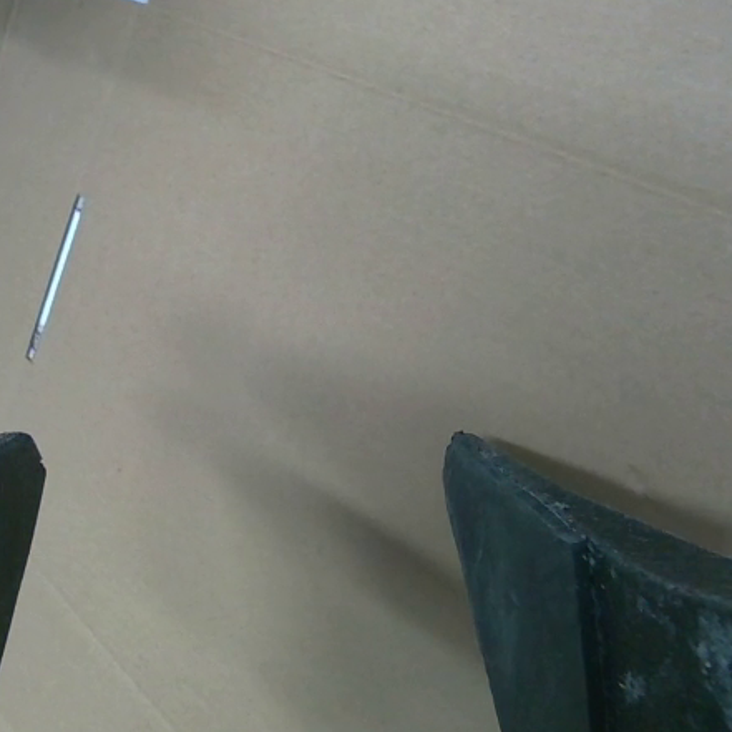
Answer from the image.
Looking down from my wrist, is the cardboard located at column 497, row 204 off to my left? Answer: no
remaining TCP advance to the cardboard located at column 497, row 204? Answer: 39mm or so.
